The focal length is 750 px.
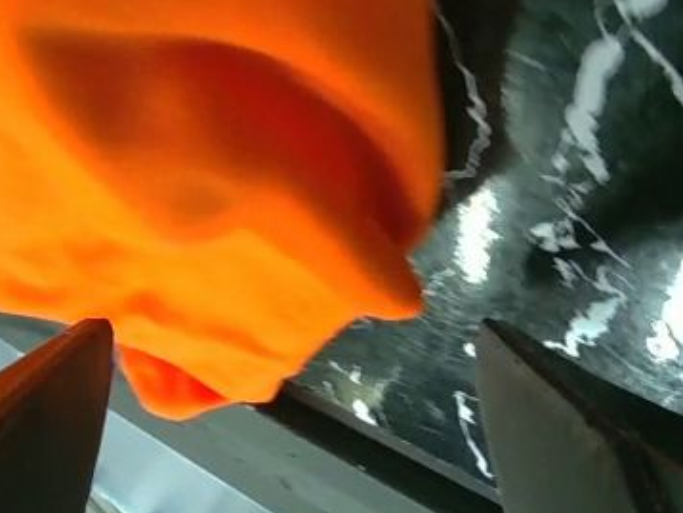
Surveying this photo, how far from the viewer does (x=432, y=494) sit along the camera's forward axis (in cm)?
26.6

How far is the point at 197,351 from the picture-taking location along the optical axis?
23.0cm

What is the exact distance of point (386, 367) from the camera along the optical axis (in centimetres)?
21.0

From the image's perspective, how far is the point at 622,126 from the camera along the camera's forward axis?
0.11 meters

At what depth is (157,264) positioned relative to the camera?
0.20 metres

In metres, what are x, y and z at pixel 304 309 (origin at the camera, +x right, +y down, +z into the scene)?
(-0.009, 0.013, 0.178)

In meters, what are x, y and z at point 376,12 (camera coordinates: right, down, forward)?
(0.005, -0.033, 0.099)

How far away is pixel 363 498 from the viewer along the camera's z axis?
30.1 cm

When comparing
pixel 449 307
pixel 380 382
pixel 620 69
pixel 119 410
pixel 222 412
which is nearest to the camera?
pixel 620 69

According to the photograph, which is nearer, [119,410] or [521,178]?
[521,178]

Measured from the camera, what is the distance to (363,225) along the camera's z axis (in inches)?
5.00

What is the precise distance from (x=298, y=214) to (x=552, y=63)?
45 millimetres

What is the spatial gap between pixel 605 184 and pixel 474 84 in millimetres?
26

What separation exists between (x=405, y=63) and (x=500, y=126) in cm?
2.5

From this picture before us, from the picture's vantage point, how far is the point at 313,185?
4.76 inches

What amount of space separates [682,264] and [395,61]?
0.06 m

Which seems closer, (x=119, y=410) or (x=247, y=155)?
(x=247, y=155)

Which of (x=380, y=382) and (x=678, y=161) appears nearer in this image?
(x=678, y=161)

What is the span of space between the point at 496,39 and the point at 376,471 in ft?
0.66

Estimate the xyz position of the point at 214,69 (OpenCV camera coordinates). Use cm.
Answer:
(-1.9, -2.8, 11.1)

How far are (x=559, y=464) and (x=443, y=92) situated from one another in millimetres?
61

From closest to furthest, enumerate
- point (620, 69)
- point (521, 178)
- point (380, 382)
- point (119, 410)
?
1. point (620, 69)
2. point (521, 178)
3. point (380, 382)
4. point (119, 410)

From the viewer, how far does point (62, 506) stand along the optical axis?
115 mm
